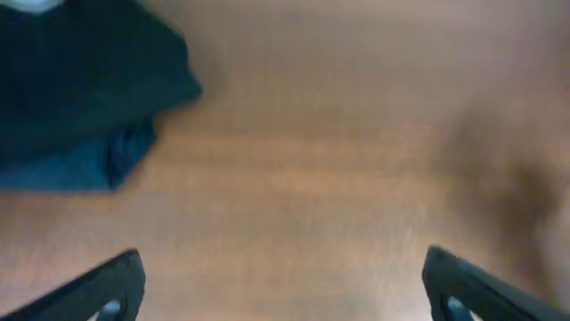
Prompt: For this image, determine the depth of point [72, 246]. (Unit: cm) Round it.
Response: Looks like 31 cm.

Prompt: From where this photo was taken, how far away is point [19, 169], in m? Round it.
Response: It's roughly 0.32 m from the lens.

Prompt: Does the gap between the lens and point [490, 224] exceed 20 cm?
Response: yes

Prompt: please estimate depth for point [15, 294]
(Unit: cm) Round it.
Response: I'd estimate 29 cm.

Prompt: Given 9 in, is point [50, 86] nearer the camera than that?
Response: no

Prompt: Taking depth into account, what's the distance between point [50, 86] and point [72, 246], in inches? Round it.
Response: It comes to 8 in.

